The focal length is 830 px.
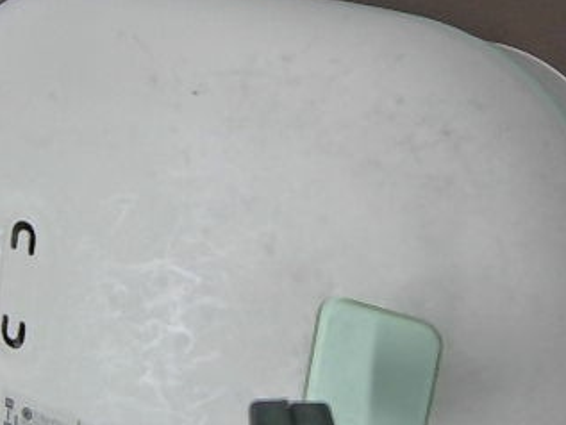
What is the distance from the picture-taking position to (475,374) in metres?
0.169

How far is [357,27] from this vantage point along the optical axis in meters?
0.179

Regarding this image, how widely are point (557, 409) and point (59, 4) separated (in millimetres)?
146

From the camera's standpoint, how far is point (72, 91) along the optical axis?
0.197m

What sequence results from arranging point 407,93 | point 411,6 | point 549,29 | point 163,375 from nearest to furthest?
point 407,93, point 163,375, point 549,29, point 411,6

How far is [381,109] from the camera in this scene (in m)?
0.170

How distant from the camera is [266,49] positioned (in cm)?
17.9

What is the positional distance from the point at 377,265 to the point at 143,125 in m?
0.062

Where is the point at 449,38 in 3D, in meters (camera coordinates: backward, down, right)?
(-0.178, -0.037, 0.035)

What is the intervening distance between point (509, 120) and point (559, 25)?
0.570ft

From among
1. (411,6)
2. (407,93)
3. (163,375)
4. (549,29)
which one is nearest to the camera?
(407,93)

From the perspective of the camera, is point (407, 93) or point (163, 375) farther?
point (163, 375)

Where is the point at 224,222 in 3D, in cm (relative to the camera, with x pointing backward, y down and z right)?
(-18.3, 0.2, -1.3)

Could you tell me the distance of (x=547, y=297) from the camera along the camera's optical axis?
16.7cm

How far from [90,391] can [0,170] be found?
0.060 metres

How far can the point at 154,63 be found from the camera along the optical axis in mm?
188

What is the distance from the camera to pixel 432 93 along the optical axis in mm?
168

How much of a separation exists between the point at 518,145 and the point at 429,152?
0.057 feet

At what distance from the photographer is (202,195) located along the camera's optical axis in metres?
0.184

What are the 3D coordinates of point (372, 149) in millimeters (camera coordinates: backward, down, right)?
(-170, -13, 18)

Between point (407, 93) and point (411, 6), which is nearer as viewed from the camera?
point (407, 93)

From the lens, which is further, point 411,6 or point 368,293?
point 411,6

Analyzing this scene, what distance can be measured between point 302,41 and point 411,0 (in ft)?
0.591
